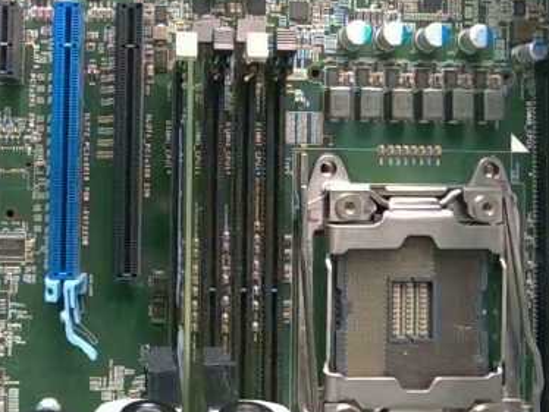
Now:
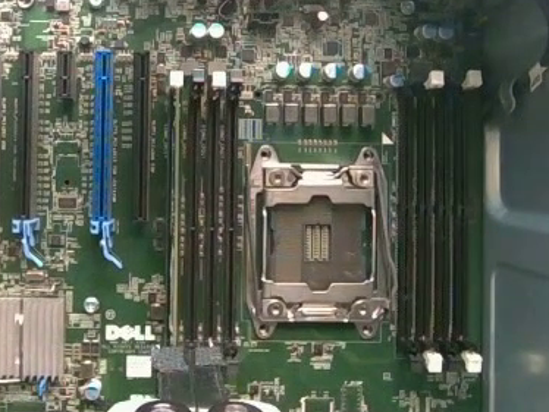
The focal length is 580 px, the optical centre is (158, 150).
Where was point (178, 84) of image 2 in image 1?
[189, 54]
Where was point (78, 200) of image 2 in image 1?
[28, 242]
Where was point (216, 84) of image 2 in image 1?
[252, 54]
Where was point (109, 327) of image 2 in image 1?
out of view
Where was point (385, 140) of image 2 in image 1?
[516, 145]
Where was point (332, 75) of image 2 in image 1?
[436, 41]
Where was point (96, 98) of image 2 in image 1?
[55, 79]
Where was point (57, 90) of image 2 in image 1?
out of view
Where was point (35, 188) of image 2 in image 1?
out of view
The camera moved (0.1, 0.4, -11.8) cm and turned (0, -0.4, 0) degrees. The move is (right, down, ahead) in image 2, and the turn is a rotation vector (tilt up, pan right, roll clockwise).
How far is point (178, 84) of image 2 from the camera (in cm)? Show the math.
Match in image 1: (189, 54)
Lens distortion: small
Corrected for the turn = (189, 54) rotated by (0, 0.4, 0) degrees = (193, 54)
Disparity in y = 54 - 84 = -30 px
Pixels from centre = 54 - 150 = -96 px
Depth = (focal length * move down - pixels from centre * move ahead) / disparity = (580 * 0.4 - (-96) * (-11.8)) / (-30) = (232 - 1132.8) / (-30) = -900.8 / (-30) = 30.0 cm
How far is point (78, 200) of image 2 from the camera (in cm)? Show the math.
Match in image 1: (28, 242)
Lens distortion: small
Corrected for the turn = (28, 242) rotated by (0, 0.4, 0) degrees = (32, 242)
Disparity in x = 32 - 78 = -46 px
Pixels from centre = 32 - 158 = -126 px
Depth = (focal length * move right - pixels from centre * move ahead) / disparity = (580 * 0.1 - (-126) * (-11.8)) / (-46) = (58 - 1486.8) / (-46) = -1428.8 / (-46) = 31.1 cm
